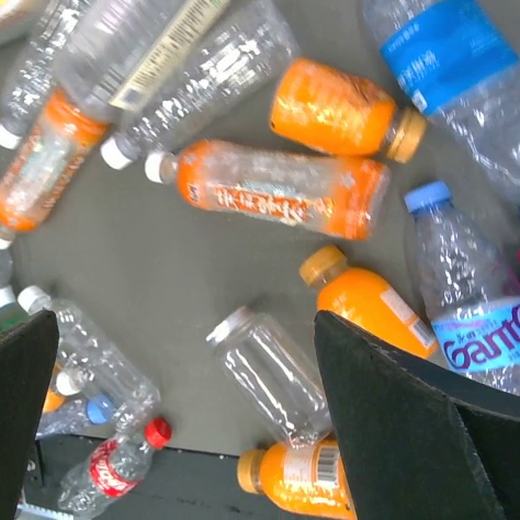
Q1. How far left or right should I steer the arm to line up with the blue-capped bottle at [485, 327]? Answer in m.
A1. right 0.203 m

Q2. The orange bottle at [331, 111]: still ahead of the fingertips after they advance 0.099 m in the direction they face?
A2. yes

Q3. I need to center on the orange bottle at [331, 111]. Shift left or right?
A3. right

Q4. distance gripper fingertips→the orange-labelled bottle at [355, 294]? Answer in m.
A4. 0.233 m

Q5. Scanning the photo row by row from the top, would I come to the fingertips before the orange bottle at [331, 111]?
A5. no

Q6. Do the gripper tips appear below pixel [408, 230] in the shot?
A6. yes

